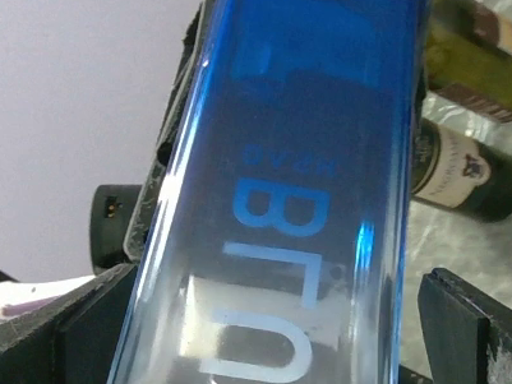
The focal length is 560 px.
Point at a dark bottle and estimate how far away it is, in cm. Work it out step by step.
Position in the image: (467, 177)
Endpoints: (454, 209), (477, 142)
Apparent size = √((477 − 454)² + (209 − 142)²) = 71 px
Physical size ≈ 6.4 cm
Depth = focal length × physical size / apparent size = 560 × 6.4 / 71 = 50.5 cm
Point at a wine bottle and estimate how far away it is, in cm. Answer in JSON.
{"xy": [494, 69], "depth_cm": 41.0}
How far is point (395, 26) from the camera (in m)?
0.152
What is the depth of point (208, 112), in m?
0.134
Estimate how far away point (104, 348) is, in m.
0.126
